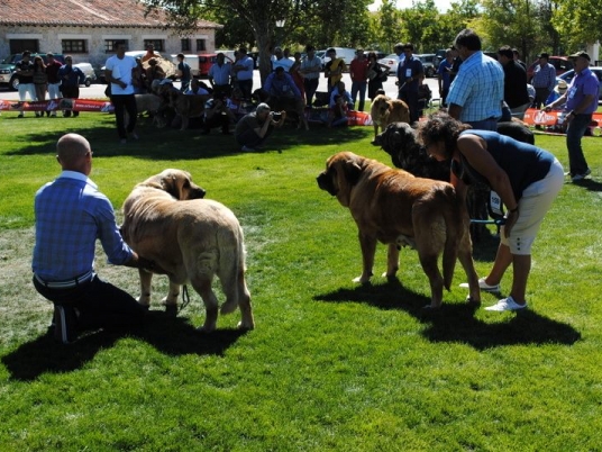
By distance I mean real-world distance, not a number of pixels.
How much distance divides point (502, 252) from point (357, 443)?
315cm

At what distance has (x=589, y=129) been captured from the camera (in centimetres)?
1939

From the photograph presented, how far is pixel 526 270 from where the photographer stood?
6331mm

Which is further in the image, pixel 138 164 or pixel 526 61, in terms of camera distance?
pixel 526 61

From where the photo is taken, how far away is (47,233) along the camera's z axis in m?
5.60

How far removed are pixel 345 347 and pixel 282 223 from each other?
4.35 meters

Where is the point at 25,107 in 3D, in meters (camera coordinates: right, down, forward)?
(-9.69, -4.16, 25.64)

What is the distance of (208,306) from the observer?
592 centimetres

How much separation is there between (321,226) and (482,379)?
4.77 meters

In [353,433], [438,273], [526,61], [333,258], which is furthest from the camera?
[526,61]

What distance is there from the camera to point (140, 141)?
1844 cm

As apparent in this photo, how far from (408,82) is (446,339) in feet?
47.5

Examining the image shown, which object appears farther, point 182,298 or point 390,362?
point 182,298

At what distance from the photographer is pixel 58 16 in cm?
5403

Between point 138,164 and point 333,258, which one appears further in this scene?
point 138,164

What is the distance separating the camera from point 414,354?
18.4 feet

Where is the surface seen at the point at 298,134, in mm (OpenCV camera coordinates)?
(-75, -2467, 19520)

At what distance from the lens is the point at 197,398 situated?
16.2 ft

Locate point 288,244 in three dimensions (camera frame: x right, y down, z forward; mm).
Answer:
(-158, 228, 8911)

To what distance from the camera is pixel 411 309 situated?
6.64 m

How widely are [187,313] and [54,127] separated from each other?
1663 centimetres

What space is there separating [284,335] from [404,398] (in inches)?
56.4

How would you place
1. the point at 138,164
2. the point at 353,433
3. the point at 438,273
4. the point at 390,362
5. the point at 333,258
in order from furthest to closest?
the point at 138,164 > the point at 333,258 > the point at 438,273 > the point at 390,362 > the point at 353,433
